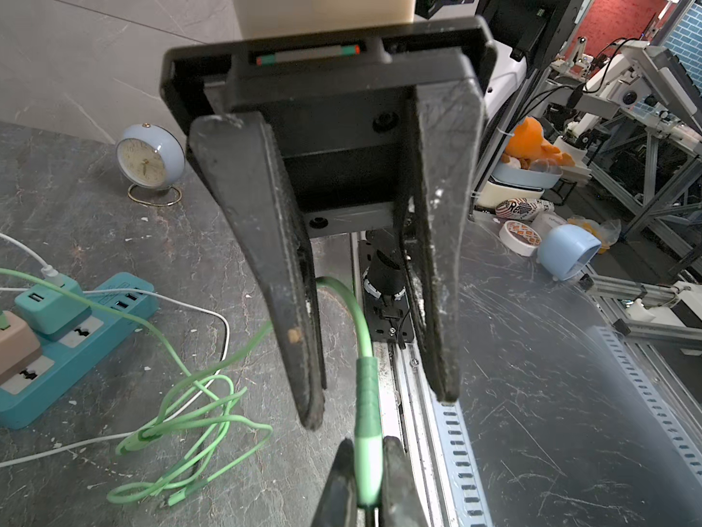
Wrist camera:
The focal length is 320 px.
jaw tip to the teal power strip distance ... 14 in
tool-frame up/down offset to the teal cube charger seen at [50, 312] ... 3 in down
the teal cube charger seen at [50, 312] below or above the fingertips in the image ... above
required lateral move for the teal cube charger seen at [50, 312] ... left
